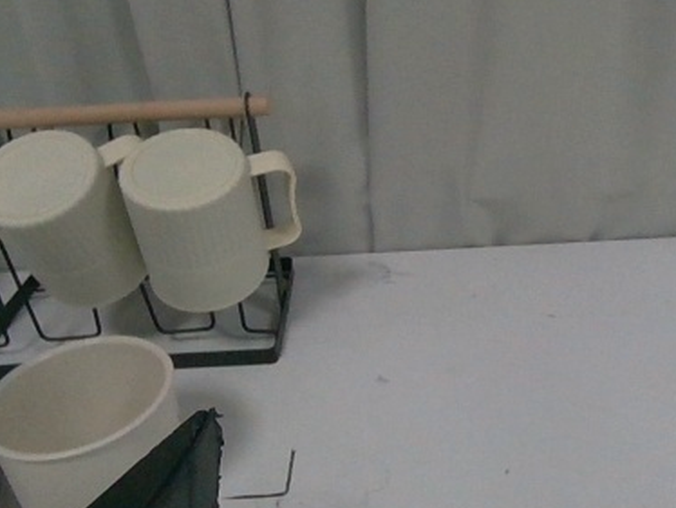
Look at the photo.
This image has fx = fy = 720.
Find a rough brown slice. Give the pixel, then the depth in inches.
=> The camera can't see the rough brown slice from here.
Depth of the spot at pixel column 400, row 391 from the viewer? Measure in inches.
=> about 19.7 inches
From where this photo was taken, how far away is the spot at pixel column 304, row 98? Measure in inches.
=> about 22.2 inches
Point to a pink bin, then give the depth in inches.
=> I'd need a view that shows the pink bin, and this one doesn't.
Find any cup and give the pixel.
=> column 75, row 405
